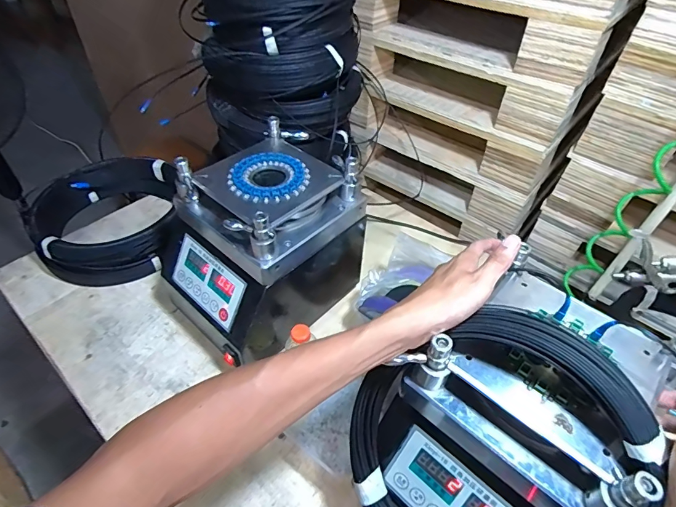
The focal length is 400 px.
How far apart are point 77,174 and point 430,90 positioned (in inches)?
33.30

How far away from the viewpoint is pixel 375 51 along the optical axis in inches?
37.98

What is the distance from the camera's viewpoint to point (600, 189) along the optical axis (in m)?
0.764

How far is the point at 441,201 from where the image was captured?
1072mm

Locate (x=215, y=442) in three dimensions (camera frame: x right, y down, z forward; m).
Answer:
(-0.094, 0.146, 0.308)

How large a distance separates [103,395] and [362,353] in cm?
50.7

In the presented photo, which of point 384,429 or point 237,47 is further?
point 237,47

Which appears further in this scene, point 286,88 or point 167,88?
point 167,88

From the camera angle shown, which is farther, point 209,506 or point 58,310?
point 58,310

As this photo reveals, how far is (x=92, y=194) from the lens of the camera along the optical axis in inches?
36.22

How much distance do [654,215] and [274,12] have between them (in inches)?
29.32

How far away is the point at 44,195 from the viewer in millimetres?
833

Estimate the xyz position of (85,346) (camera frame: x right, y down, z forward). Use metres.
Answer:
(-0.440, 0.163, 0.697)

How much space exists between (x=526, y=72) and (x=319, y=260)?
1.740 feet

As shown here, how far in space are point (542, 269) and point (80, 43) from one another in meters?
2.653

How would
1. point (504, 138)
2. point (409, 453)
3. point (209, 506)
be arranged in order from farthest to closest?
point (504, 138) > point (209, 506) > point (409, 453)

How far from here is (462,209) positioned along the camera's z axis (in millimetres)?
1072

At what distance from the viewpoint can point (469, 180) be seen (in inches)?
38.13

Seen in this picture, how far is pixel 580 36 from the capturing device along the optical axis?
2.202ft

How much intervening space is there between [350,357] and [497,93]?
699mm

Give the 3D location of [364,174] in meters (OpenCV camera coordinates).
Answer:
(0.077, -0.234, 1.179)

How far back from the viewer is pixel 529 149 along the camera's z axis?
832 millimetres

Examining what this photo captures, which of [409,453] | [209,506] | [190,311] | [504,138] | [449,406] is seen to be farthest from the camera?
[504,138]
